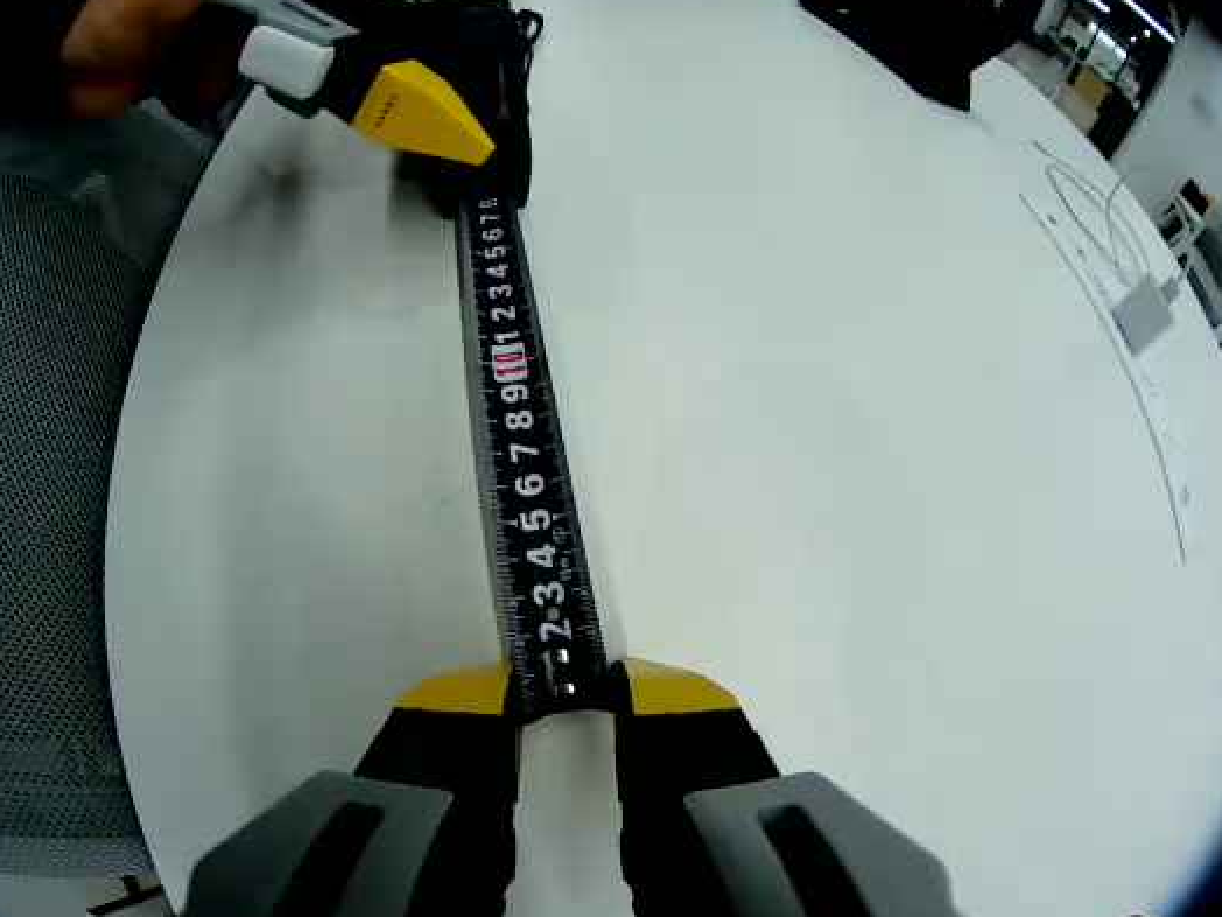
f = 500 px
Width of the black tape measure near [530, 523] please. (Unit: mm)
24 millimeters
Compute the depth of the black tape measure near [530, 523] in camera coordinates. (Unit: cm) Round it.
13 centimeters
